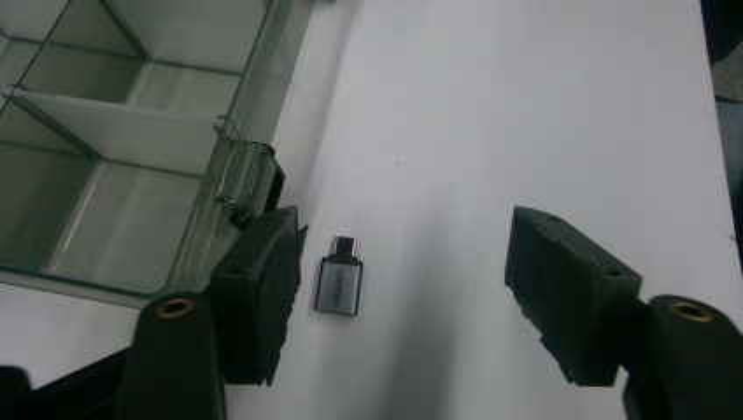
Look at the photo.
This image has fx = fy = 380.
Please estimate the real-world length of the small grey USB adapter, taking its longest visible dimension. (Unit: centimetres) Tell me briefly.
Answer:
About 2.6cm, I think.
The small grey USB adapter — depth (centimetres)? Tell me briefly.
Answer:
Roughly 13.0cm.
Any idea how wide the small grey USB adapter is (centimetres)? Tell me briefly.
Answer:
Around 1.3cm, I'd say.
